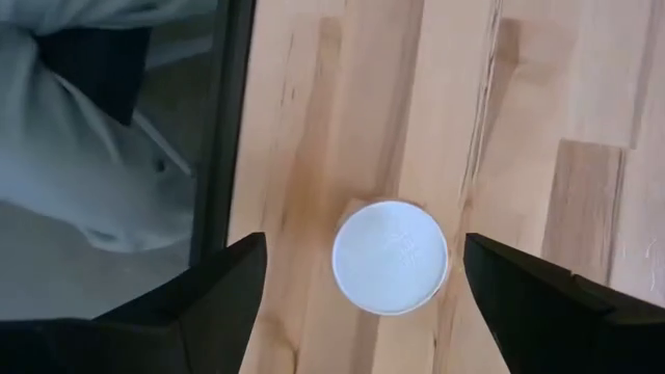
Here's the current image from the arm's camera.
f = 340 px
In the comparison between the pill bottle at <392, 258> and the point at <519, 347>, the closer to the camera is the point at <519, 347>.
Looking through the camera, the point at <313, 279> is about 197 mm away.
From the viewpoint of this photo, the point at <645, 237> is 192 mm away.
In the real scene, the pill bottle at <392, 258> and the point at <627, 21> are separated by 192 mm, point to point.
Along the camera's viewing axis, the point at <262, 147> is 195 mm out.
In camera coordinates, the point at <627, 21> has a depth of 187 mm.
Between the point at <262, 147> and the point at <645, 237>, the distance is 227 mm.
